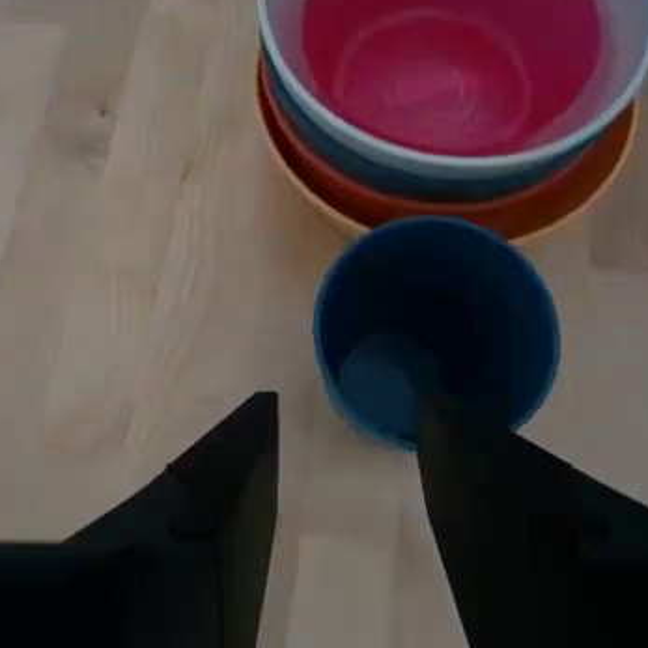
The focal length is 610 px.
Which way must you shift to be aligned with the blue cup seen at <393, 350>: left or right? right
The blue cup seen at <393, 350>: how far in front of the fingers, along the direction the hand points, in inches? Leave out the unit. 7
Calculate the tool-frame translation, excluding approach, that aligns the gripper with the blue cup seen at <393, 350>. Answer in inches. 2 to the right / 2 down
